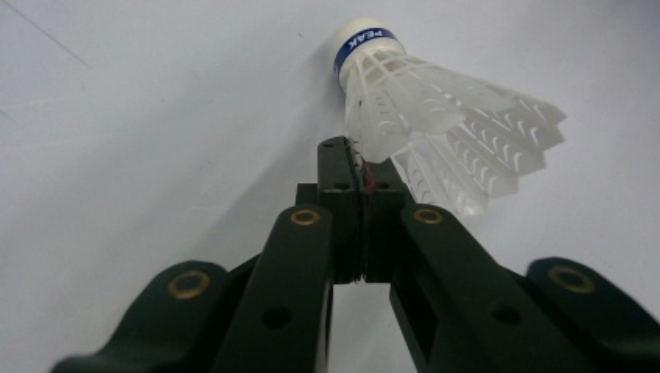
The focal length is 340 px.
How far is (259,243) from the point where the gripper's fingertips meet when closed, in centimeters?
4.2

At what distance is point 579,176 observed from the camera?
14.7 cm

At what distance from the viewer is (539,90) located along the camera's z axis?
0.15 meters

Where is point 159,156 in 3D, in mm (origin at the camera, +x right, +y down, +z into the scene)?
(-62, -11, 122)

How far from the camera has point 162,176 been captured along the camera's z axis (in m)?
0.12

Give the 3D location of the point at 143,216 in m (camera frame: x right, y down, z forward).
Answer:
(-0.065, 0.010, 0.117)

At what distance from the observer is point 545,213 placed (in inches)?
5.54

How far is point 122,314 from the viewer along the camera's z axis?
0.11 m

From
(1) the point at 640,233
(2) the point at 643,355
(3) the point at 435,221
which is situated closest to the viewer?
(2) the point at 643,355

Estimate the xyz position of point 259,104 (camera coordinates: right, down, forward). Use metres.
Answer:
(-0.028, -0.032, 0.131)

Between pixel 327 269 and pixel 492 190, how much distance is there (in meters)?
0.06

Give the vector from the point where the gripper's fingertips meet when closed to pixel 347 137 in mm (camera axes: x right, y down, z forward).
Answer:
(2, -14, 20)

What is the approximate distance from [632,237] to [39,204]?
0.23 meters

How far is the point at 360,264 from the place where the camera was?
0.09 m

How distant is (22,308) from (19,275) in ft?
0.03

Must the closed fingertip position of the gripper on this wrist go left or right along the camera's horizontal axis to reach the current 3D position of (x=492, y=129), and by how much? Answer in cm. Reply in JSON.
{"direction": "right", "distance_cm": 4.1}

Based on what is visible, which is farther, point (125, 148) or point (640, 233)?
point (640, 233)

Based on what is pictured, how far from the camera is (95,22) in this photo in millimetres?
128

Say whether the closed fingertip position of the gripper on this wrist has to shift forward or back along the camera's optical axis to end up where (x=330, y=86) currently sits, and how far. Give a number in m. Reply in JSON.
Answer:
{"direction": "forward", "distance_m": 0.030}

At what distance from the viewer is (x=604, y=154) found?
150 millimetres

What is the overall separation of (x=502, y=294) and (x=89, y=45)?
0.16m

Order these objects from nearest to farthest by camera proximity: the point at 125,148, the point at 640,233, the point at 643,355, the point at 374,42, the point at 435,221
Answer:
the point at 643,355, the point at 435,221, the point at 374,42, the point at 125,148, the point at 640,233

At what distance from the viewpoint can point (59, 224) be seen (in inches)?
4.44

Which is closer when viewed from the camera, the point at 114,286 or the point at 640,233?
the point at 114,286

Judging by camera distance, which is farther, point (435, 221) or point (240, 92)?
point (240, 92)

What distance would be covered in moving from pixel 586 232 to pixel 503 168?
0.08 metres

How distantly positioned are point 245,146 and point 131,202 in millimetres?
44
